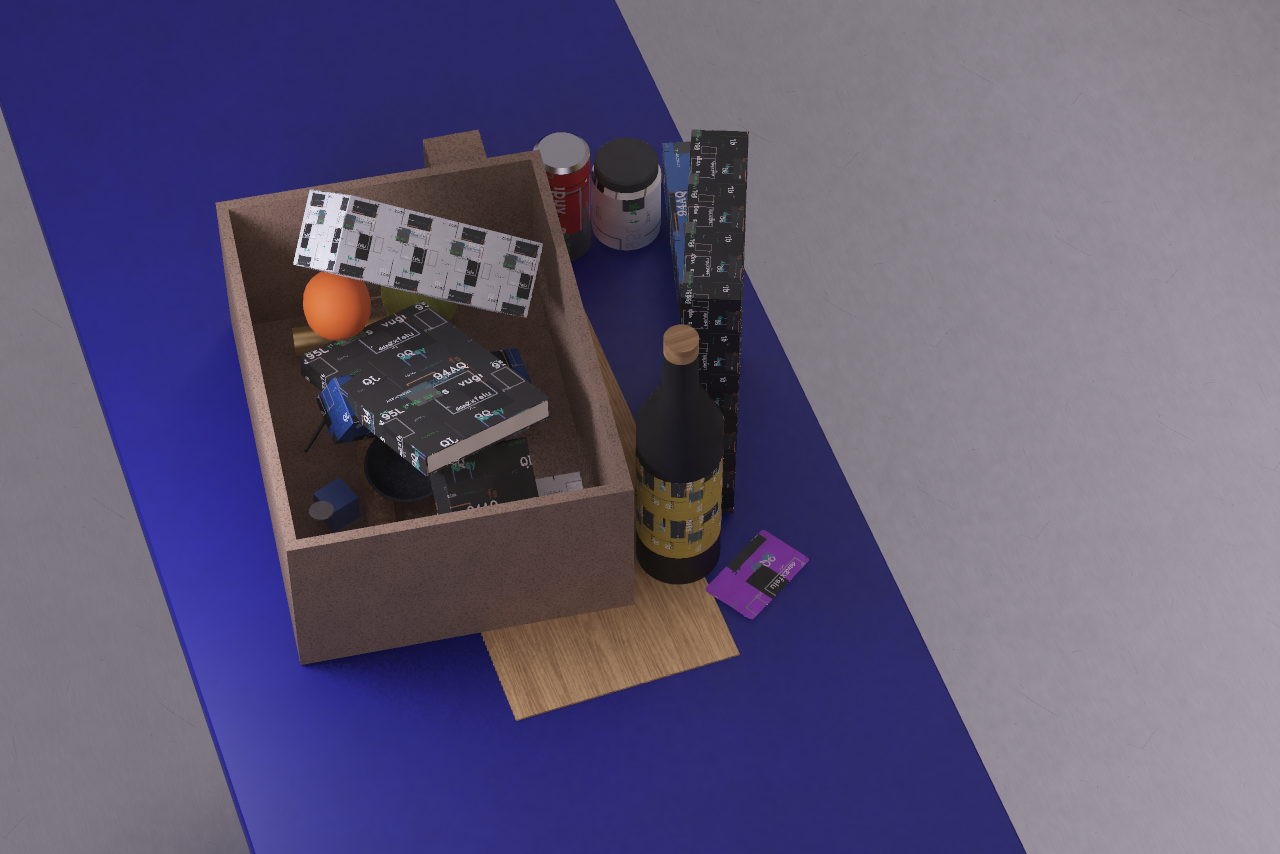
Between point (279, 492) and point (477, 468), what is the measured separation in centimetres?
18.4

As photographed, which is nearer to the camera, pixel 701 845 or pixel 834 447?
pixel 701 845

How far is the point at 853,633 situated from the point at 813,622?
3.7 centimetres

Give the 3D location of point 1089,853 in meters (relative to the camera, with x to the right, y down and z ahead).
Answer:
(0.508, 0.482, 4.266)

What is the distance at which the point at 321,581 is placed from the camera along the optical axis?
10.584ft

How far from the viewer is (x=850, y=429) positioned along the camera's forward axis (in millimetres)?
4639

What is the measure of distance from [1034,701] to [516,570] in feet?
4.157

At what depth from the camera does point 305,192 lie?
3.429 metres

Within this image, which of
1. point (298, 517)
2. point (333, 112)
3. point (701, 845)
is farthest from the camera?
point (333, 112)

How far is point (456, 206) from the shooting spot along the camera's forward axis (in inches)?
137.11

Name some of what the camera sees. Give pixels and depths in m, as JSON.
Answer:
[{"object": "box", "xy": [417, 253], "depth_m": 3.308}, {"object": "coin", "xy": [321, 510], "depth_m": 3.376}]

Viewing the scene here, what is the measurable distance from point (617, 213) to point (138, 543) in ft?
3.864

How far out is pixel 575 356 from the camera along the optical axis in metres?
3.381

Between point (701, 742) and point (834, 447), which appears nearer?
point (701, 742)

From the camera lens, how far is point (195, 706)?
4387 millimetres

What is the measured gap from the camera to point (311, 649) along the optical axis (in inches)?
129.96

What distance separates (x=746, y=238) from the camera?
15.843 ft

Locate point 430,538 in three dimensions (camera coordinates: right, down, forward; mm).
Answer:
(-178, 95, 3212)
